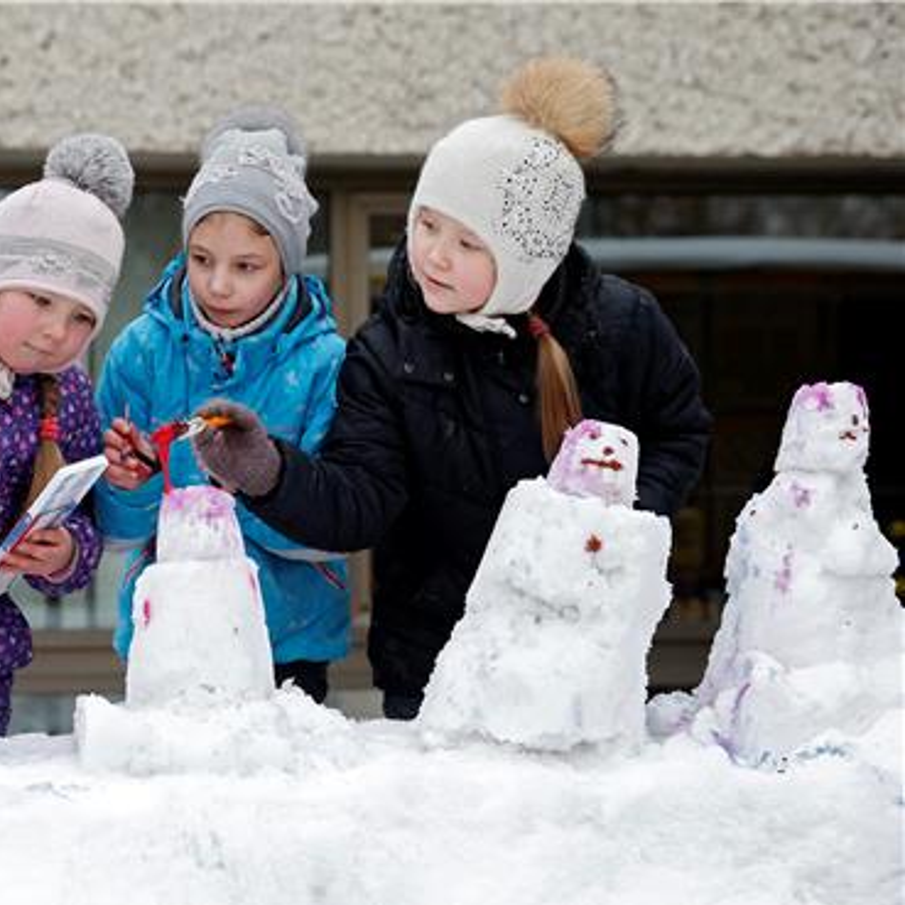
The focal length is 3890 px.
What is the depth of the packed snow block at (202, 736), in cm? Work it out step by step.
Edges: (73, 736), (358, 726)
Actual size ≈ 30.2 cm
Size in pixels = √((358 - 73)² + (736 - 726)²) = 285 px
Depth = focal length · actual size / size in pixels = 3890 · 30.2 / 285 = 412.2 cm
